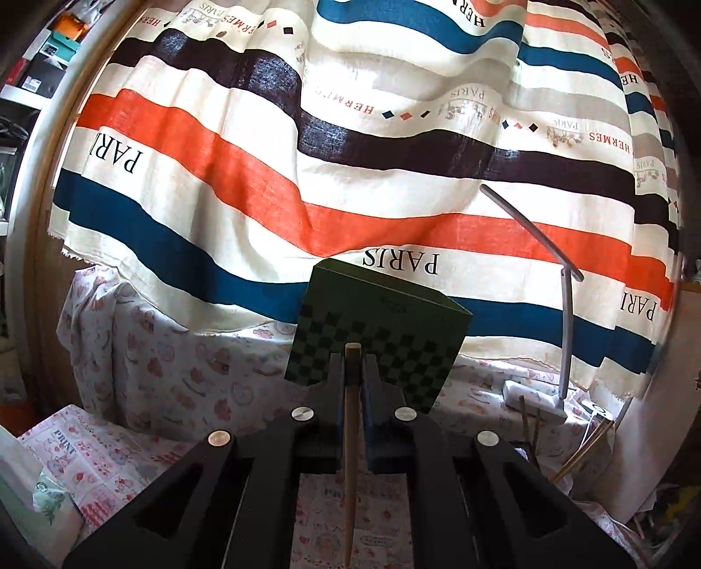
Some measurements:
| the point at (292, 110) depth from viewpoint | 0.26 metres |
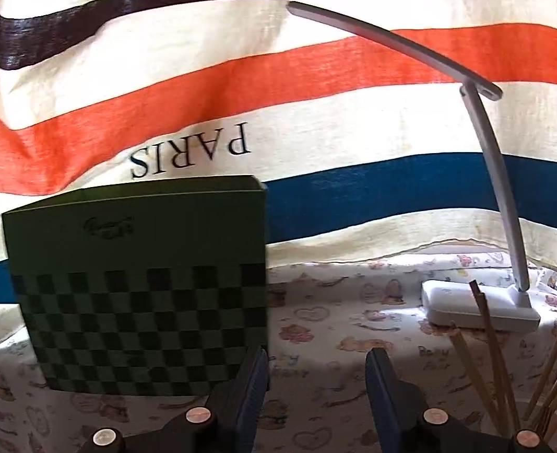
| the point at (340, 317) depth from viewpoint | 0.30 metres |
